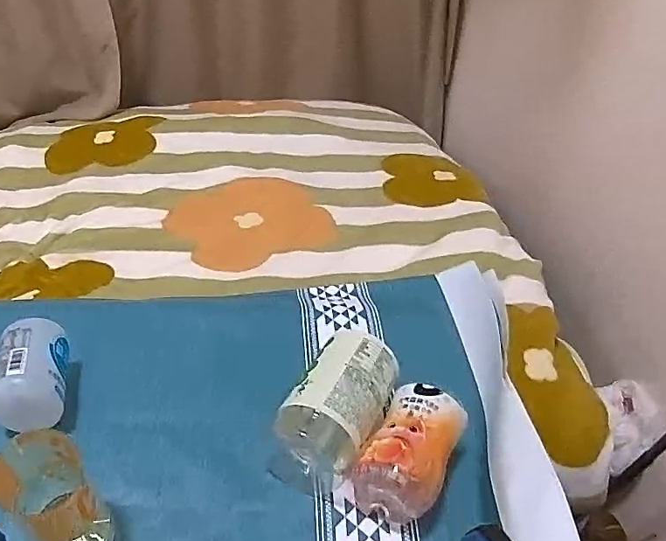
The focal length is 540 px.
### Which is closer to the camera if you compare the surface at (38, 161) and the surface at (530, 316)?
surface at (530, 316)

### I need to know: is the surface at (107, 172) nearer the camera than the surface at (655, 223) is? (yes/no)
no

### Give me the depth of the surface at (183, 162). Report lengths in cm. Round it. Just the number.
108

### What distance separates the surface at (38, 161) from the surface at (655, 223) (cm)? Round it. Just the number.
123

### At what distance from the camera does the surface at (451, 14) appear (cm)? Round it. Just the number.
135

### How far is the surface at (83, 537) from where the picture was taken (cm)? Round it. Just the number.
27

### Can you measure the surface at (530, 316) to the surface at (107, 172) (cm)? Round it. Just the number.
85

